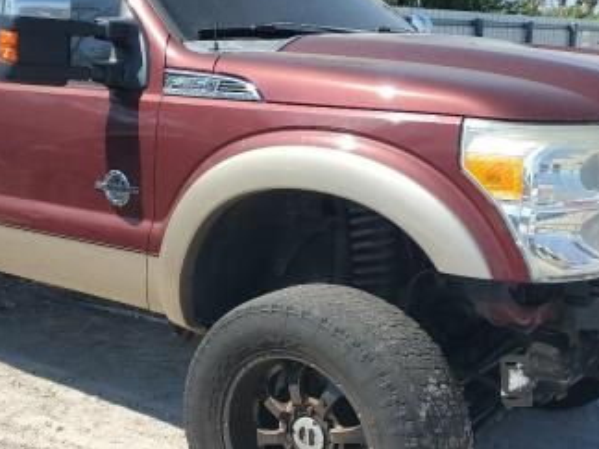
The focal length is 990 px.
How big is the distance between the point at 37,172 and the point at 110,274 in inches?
18.4

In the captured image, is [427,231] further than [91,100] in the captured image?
No

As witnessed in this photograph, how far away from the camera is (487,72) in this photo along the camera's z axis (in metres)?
2.88

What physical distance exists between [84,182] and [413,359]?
1.36 meters

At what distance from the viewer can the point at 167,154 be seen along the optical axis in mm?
3175

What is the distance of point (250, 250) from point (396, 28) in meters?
1.19

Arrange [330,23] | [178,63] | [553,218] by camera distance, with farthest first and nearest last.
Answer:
1. [330,23]
2. [178,63]
3. [553,218]

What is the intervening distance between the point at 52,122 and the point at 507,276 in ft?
5.59

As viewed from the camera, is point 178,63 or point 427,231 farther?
point 178,63

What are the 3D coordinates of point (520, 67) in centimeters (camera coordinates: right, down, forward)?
(63, -45, 294)

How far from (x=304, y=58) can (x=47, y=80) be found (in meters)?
0.87

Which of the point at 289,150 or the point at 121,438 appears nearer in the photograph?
the point at 289,150

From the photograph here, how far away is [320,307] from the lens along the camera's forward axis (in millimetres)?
2832

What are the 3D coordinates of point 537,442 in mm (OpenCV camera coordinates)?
(958, 886, 4155)

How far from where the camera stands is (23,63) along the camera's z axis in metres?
3.01

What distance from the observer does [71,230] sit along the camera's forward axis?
137 inches

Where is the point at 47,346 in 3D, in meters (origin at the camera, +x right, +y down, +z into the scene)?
(-1.29, 0.62, 4.98)

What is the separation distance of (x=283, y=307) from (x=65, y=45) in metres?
1.06

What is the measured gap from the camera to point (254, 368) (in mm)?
2996

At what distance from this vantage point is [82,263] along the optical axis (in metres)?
3.50

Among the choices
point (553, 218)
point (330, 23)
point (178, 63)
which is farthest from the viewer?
point (330, 23)

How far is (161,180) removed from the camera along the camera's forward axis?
3.21 meters

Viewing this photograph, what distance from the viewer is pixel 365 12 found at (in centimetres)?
412
